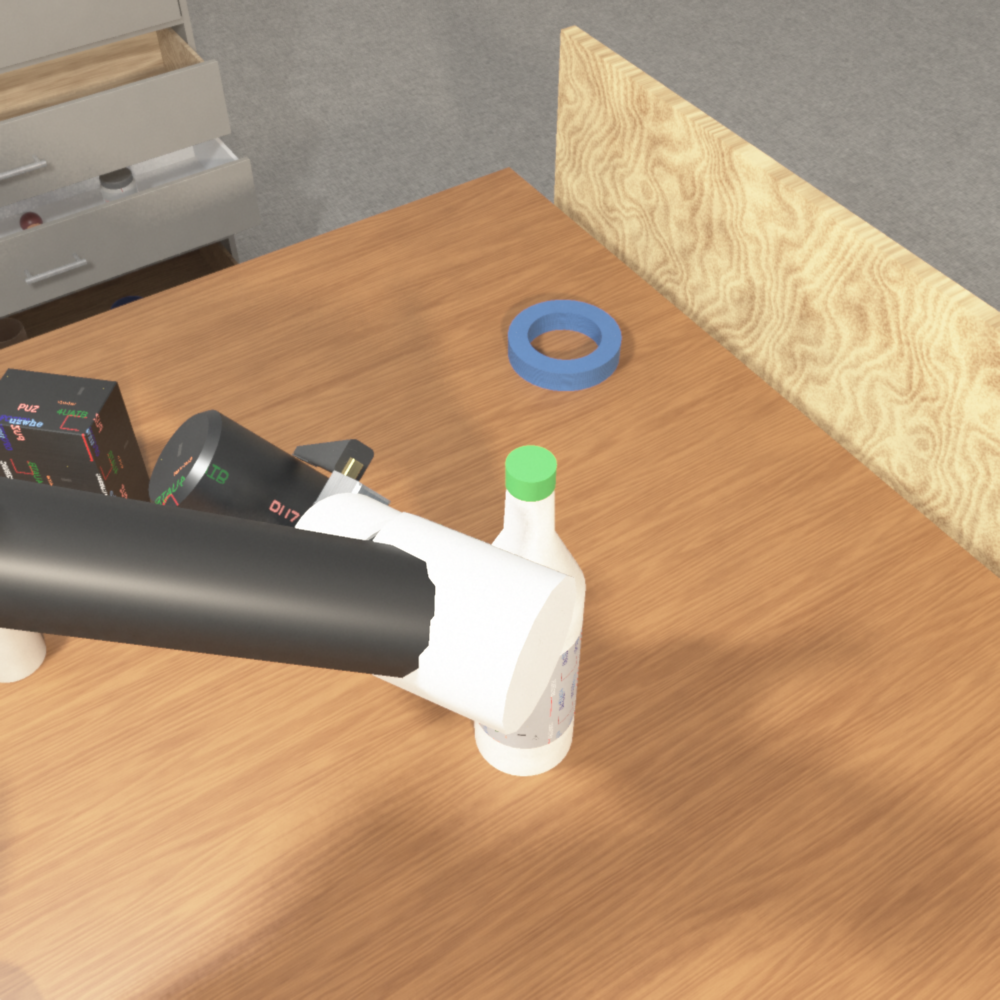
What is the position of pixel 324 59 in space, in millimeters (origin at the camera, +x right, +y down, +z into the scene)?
(-518, -1301, 3421)

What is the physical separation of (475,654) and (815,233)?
2.478 ft

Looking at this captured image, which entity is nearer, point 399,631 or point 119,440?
point 399,631

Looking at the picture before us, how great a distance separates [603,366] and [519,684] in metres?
0.65

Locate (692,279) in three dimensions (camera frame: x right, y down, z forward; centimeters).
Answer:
(22.3, -25.5, 134.1)

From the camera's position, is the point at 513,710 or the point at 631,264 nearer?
the point at 513,710

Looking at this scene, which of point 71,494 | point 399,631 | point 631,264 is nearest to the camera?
point 71,494

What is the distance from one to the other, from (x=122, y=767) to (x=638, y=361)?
63.3cm

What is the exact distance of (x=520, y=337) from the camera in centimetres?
118.0

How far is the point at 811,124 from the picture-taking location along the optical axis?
317.5 cm

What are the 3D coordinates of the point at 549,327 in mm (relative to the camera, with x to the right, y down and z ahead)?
(52, -182, 1220)

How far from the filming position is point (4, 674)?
0.92 meters

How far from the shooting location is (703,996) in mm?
767

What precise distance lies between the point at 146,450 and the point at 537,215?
54.4 centimetres

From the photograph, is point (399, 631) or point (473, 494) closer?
point (399, 631)

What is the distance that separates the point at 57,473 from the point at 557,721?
0.45m

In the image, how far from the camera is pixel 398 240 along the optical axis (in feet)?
4.37

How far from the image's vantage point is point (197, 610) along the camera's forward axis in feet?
1.65

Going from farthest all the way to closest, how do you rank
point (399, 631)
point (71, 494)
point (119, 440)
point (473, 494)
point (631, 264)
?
point (631, 264) > point (473, 494) > point (119, 440) > point (399, 631) > point (71, 494)

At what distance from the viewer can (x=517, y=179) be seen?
141.6 centimetres

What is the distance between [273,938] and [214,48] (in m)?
3.22

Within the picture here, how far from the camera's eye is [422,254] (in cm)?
131.4

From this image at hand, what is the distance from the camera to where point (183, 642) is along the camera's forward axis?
0.51 metres
